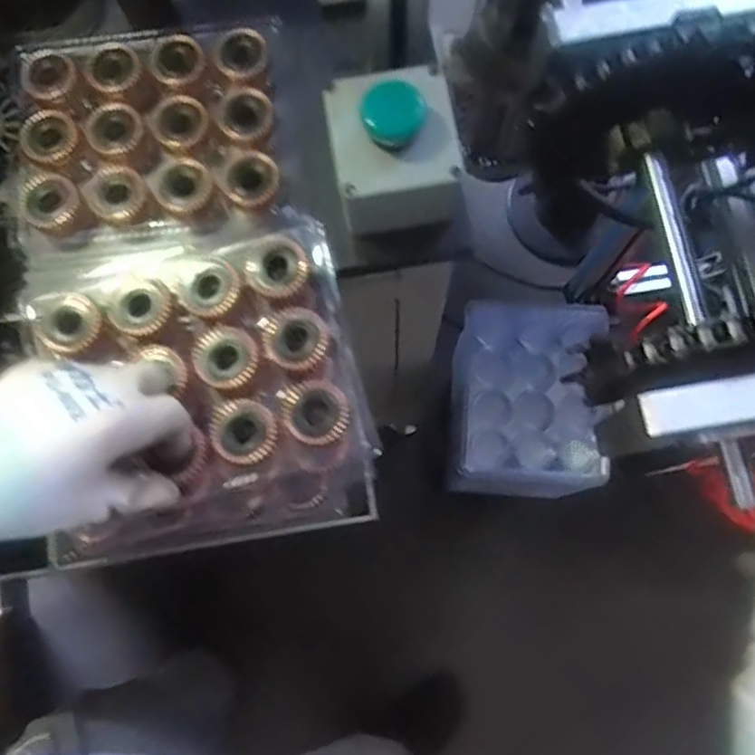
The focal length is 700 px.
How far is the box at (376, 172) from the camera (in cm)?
44.2
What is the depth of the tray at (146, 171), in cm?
47.4
